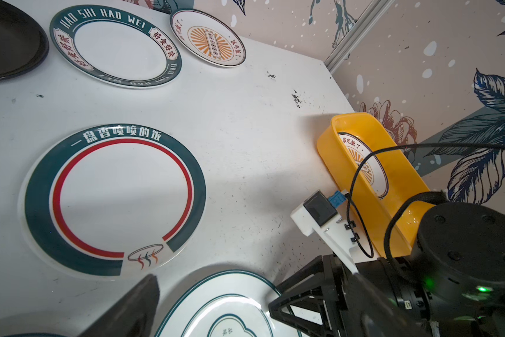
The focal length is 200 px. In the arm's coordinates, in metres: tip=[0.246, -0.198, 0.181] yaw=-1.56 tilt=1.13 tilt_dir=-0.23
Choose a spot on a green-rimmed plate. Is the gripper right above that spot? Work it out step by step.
Green-rimmed plate: pixel (112, 44)
Where the gripper would land: (183, 302)
Error right in the picture ≈ -0.182 m
Error up in the picture ≈ 0.343 m
Picture right, in the arm's axes = (cos(yaw), sin(yaw)) = (cos(-1.56), sin(-1.56)) = (0.011, -1.000)
Picture up, in the arm's axes = (-sin(yaw), cos(yaw)) = (1.000, 0.011)
Move = error right × picture right + error up × picture up = -0.182 × (0.011, -1.000) + 0.343 × (1.000, 0.011) = (0.341, 0.186) m
Goal = tip + move = (0.246, -0.198) + (0.341, 0.186) = (0.587, -0.012) m
Distance to move = √(0.341² + 0.186²) = 0.388 m
Lined up (within 0.02 m)? 0.388 ≥ 0.02, so no
